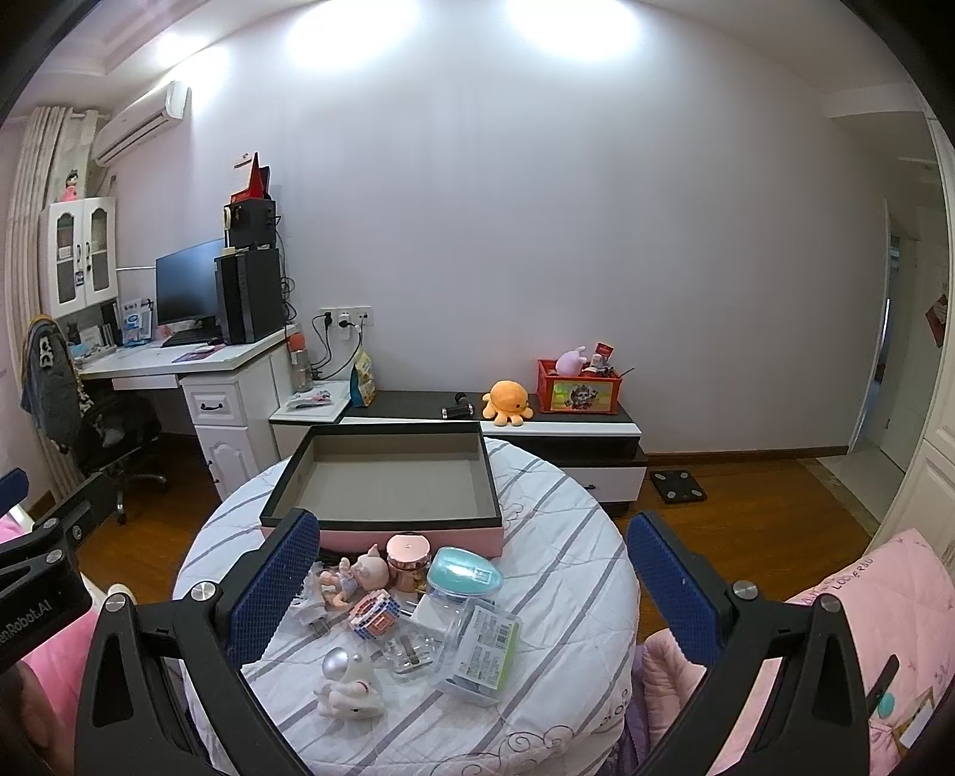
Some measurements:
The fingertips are 23.1 cm off the table.
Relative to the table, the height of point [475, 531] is 4.0 cm.
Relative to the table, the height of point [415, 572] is 2.6 cm.
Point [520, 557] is 0.0 cm above the table.
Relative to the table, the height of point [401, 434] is 4.0 cm.
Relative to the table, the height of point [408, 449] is 1.5 cm.
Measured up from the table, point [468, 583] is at 4.7 cm.
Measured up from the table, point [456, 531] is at 4.2 cm.
